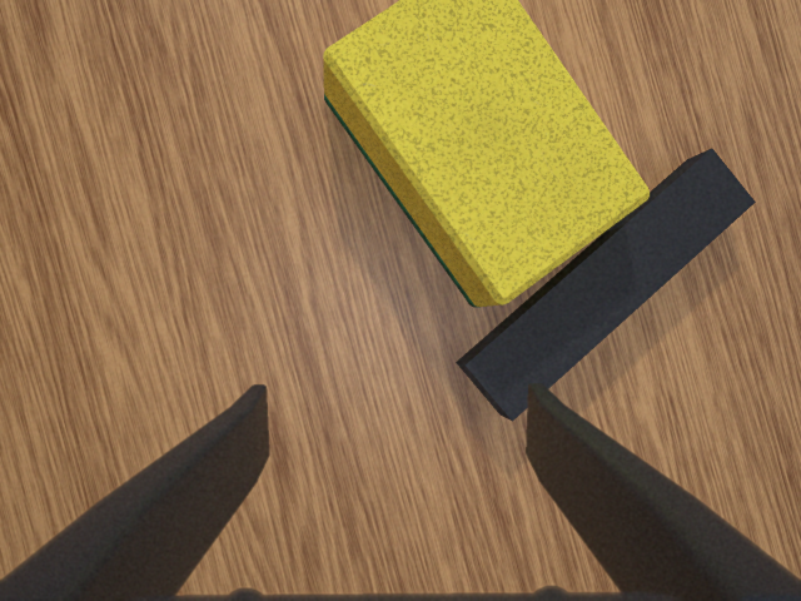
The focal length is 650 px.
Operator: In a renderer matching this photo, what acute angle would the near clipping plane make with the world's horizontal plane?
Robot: 7°
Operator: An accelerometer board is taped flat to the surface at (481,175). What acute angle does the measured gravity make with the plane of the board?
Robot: 90°
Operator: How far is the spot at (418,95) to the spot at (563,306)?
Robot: 8.3 cm
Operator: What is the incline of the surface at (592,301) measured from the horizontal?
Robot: 0°
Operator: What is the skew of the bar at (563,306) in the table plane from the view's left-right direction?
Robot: 40°
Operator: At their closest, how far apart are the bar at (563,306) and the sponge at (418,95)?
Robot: 0.5 cm
